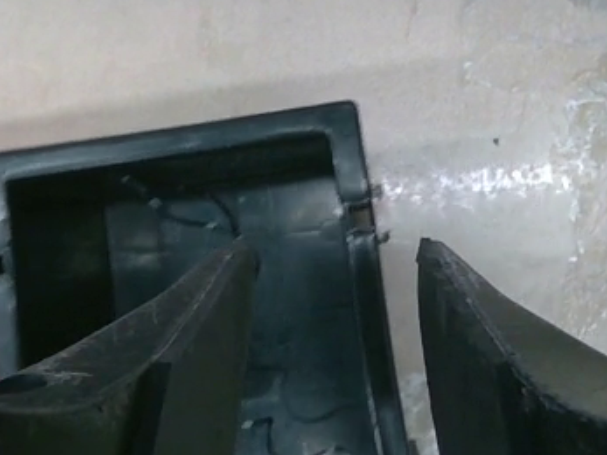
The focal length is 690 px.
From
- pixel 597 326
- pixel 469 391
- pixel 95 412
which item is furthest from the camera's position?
pixel 597 326

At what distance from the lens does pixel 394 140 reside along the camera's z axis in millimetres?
280

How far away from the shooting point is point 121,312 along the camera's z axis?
0.29 metres

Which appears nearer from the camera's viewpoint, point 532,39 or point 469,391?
point 469,391

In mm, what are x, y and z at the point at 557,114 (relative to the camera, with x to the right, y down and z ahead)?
(104, -46, 274)

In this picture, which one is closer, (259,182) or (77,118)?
(259,182)

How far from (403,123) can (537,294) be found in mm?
88

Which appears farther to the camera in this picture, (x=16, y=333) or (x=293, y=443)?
(x=293, y=443)

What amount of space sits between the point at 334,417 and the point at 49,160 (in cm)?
14.6

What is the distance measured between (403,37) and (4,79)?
0.566ft

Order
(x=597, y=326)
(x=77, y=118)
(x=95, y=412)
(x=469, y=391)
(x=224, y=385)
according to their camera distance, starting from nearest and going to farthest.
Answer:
1. (x=95, y=412)
2. (x=469, y=391)
3. (x=224, y=385)
4. (x=597, y=326)
5. (x=77, y=118)

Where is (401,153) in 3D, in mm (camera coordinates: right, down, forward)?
(40, -31, 280)

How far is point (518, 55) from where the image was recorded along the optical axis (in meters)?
0.28

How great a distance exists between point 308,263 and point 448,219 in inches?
2.33

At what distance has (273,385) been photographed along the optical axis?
0.919ft

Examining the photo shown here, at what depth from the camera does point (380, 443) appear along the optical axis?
0.20m

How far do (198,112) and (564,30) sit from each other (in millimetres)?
156

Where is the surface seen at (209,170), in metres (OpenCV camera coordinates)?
(-0.032, -0.020, 0.235)

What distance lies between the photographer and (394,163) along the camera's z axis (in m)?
0.28

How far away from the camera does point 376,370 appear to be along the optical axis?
0.669 ft

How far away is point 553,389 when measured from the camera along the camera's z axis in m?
0.07

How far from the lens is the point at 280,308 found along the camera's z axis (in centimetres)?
28.0
